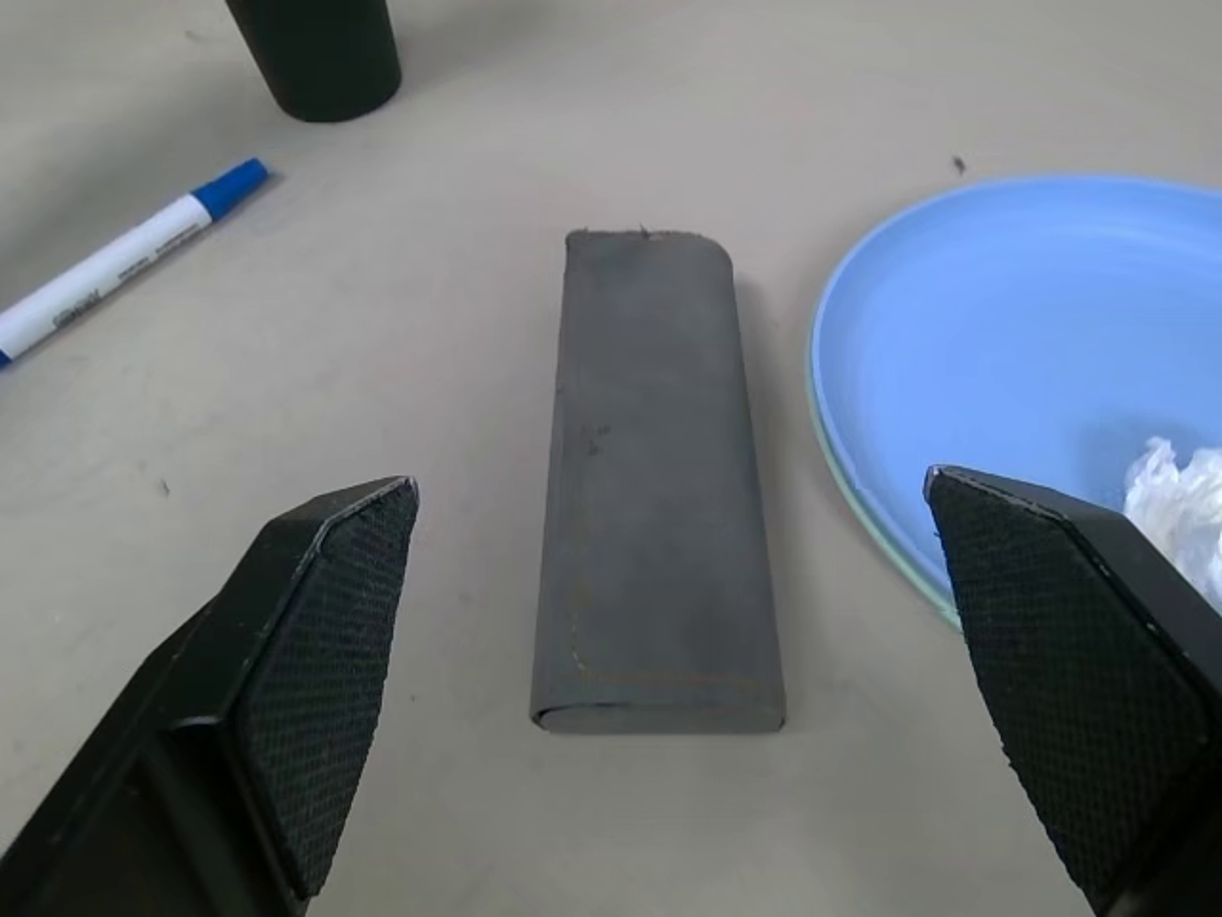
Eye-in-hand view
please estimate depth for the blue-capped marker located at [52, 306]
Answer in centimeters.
28.1
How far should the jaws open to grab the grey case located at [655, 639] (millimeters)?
58
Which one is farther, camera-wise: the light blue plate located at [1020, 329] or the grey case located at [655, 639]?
light blue plate
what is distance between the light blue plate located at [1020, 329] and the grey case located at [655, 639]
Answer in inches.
6.5
